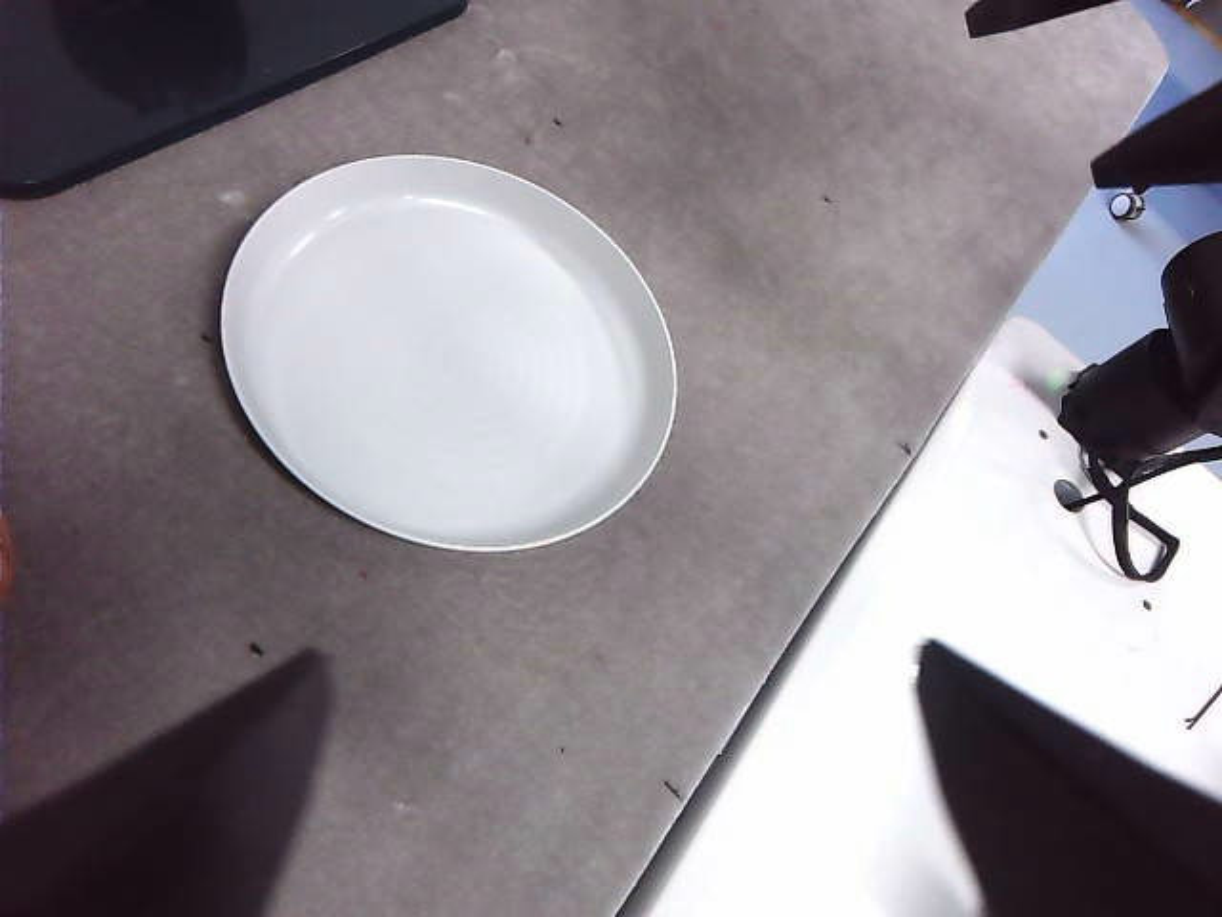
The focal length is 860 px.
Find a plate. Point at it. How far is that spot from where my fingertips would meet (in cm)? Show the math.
Where the fingertips would meet: pixel (632, 667), depth ≈ 12.3 cm
Plate: pixel (451, 358), depth ≈ 36.9 cm
Ahead = object depth − fingertip depth = 36.9 − 12.3 = 24.6 cm
Right of the fingertips ≈ -7.5 cm
Down from the fingertips ≈ -7.3 cm
Total distance = √(ahead² + right² + down²) = √(24.6² + (-7.5)² + (-7.3)²) = 26.7 cm
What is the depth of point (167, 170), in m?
0.36
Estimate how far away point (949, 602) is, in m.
0.43
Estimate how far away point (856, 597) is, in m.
0.41
